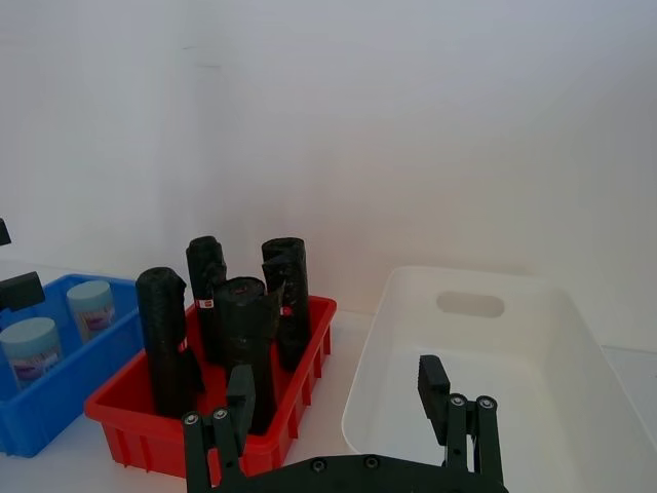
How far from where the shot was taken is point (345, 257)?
59.5cm

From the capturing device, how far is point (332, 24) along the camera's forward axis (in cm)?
48.2

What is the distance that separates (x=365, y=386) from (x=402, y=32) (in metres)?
0.391

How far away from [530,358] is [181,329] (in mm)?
394

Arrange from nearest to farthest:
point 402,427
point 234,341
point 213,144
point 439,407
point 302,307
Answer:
1. point 439,407
2. point 234,341
3. point 402,427
4. point 302,307
5. point 213,144

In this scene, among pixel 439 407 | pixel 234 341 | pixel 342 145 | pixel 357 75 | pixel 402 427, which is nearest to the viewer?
pixel 439 407

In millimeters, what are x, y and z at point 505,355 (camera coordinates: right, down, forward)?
(217, 133, 490)

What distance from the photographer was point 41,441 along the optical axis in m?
0.382

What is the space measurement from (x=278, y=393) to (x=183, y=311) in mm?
148

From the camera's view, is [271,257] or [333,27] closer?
[271,257]

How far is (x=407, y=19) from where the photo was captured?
458 millimetres

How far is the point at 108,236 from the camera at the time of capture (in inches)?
27.74

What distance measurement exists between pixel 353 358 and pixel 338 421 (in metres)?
0.104

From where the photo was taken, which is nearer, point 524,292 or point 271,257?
point 271,257

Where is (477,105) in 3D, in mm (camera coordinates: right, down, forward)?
(176, -166, 471)

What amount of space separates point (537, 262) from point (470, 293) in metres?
0.107

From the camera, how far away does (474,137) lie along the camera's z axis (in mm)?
485

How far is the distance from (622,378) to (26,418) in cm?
63.2

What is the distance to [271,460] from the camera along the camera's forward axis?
33.2cm

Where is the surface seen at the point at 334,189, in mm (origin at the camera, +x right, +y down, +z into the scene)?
(10, -80, 560)

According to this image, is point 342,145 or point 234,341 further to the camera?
point 342,145

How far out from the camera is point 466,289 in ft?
1.610

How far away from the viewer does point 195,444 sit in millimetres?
126
